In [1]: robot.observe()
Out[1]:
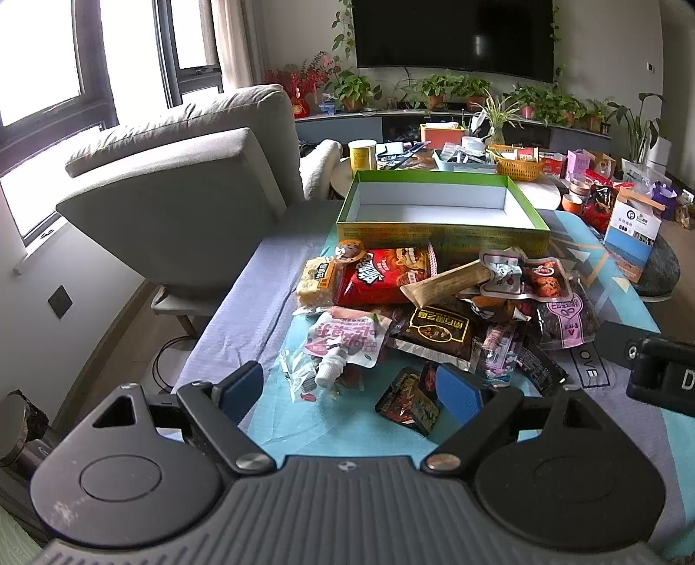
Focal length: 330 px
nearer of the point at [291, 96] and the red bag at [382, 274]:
red bag at [382, 274]
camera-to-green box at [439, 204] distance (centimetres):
56
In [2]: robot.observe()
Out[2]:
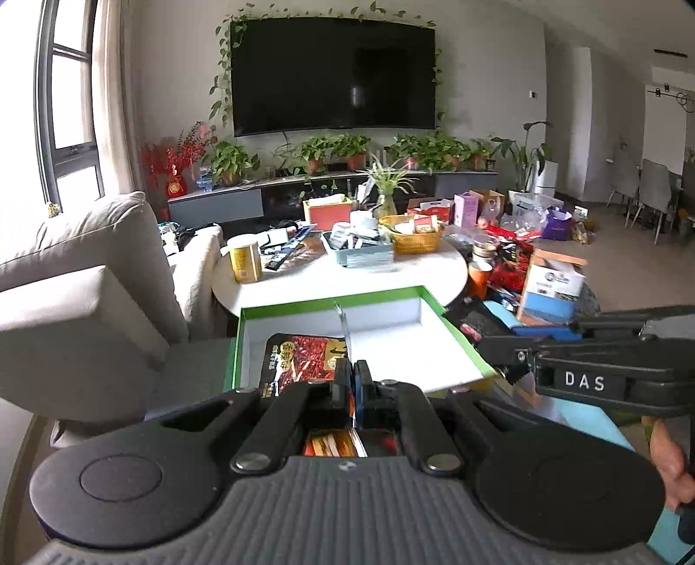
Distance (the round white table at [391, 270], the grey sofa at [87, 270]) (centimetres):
74
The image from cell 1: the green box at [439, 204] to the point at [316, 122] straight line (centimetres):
199
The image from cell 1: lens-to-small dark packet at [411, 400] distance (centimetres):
27
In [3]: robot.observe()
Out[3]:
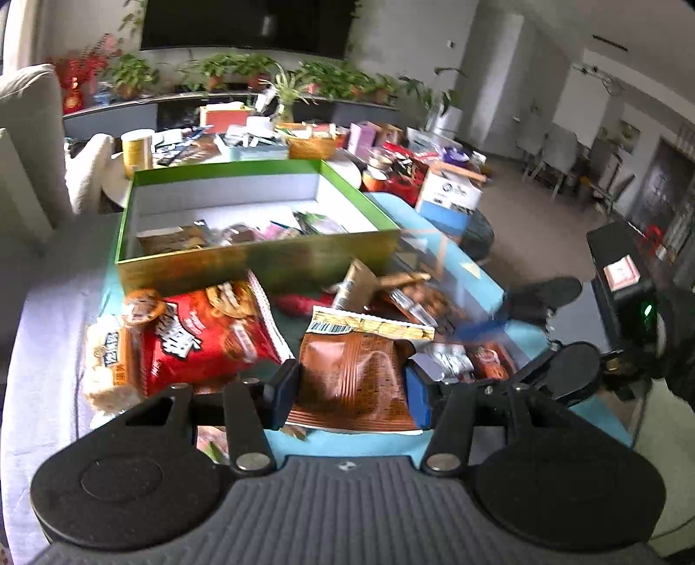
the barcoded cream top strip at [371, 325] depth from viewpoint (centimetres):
16
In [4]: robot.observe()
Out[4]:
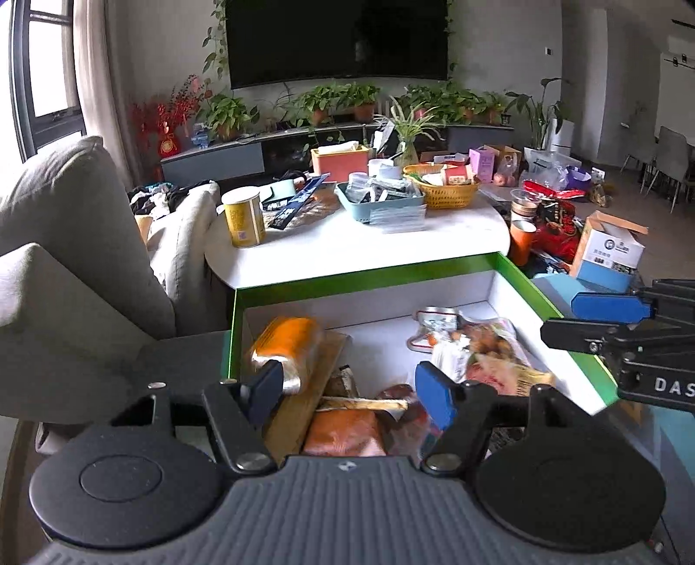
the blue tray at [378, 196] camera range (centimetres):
74
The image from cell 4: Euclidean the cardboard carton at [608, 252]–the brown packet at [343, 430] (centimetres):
65
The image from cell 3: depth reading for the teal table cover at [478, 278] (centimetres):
43
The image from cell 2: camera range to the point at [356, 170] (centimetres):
235
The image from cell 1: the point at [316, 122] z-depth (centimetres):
218
